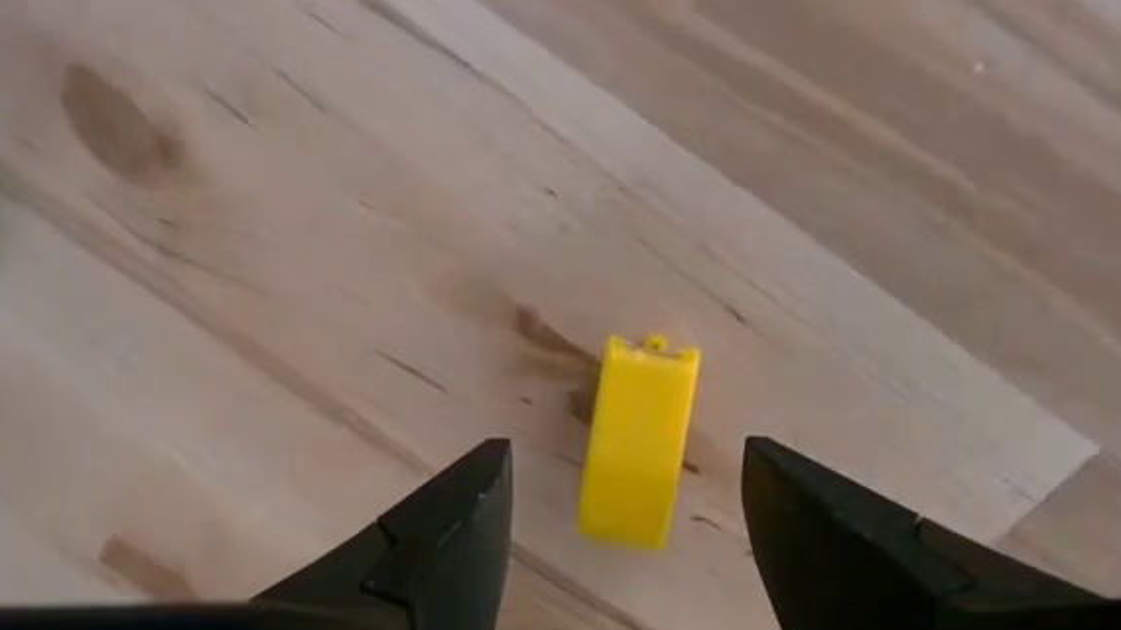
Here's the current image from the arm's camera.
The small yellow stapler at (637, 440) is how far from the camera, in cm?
approximately 11.8 cm
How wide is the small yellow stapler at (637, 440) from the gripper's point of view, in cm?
approximately 1.8 cm
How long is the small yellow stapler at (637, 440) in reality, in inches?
approximately 1.6 in
